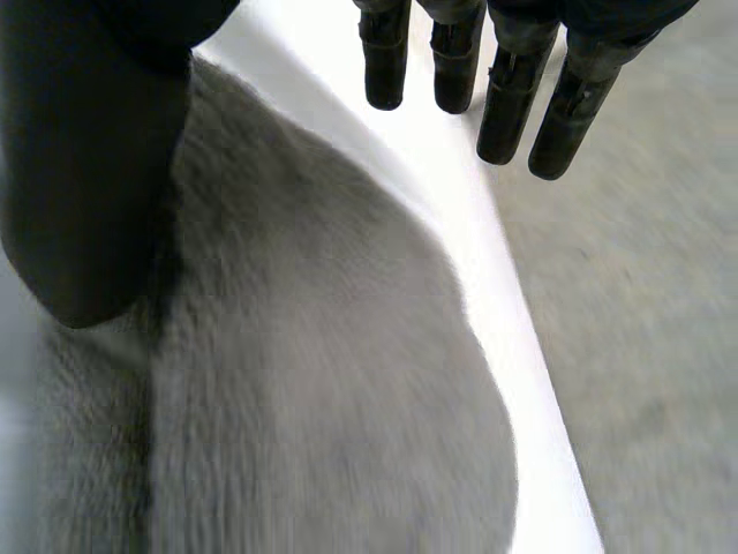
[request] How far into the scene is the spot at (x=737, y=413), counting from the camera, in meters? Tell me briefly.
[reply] The depth of the spot at (x=737, y=413) is 0.515 meters.
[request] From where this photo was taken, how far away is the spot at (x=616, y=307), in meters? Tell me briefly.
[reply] The spot at (x=616, y=307) has a depth from the camera of 0.622 meters.
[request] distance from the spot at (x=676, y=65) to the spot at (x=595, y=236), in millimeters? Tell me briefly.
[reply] The 3D distance between the spot at (x=676, y=65) and the spot at (x=595, y=236) comes to 282 millimeters.
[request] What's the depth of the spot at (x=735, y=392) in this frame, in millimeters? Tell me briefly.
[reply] The spot at (x=735, y=392) appears at a camera distance of 521 millimeters.
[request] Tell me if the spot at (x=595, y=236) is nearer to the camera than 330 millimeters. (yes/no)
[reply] no
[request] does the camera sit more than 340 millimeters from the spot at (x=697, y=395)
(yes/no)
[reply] yes
